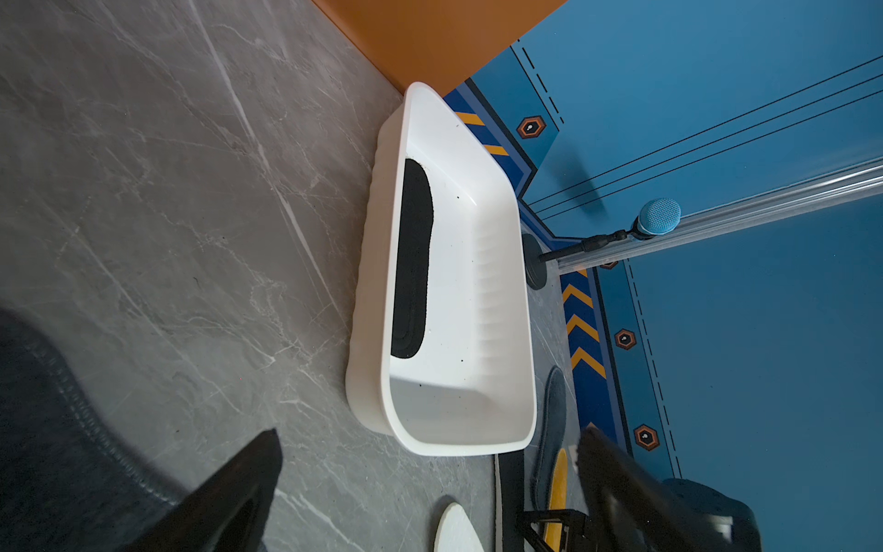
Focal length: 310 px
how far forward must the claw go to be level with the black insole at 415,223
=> ~0.292 metres.
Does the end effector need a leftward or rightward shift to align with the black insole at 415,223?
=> Left.
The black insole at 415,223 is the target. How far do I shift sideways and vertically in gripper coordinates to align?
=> 0.020 metres to the left, 0.031 metres down.
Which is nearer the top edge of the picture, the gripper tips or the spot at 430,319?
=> The spot at 430,319.
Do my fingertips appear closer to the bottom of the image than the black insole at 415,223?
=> Yes.
